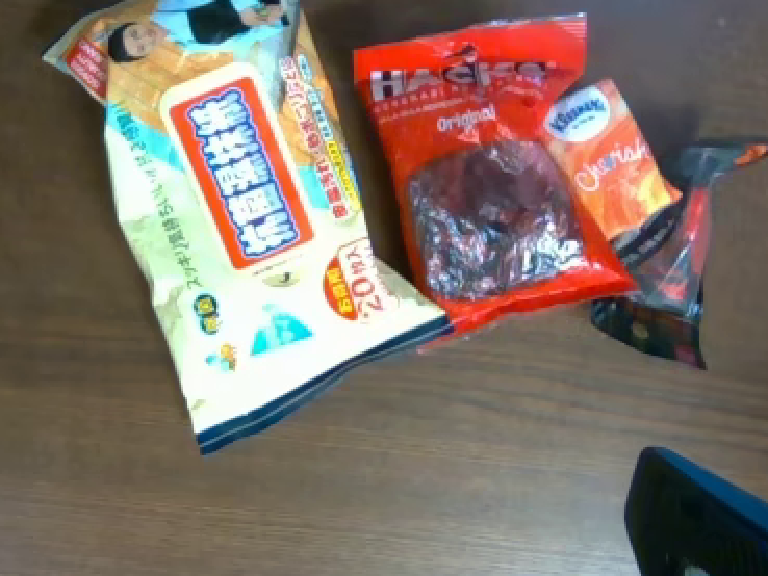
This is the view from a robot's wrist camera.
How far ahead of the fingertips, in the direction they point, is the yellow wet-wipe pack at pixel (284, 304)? 21.3 cm
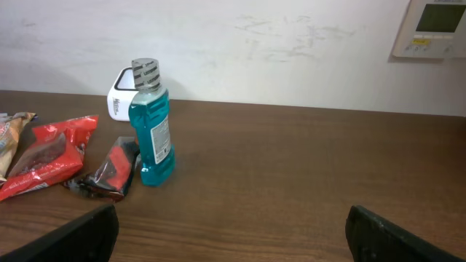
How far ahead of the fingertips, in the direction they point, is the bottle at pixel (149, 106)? 20.0 cm
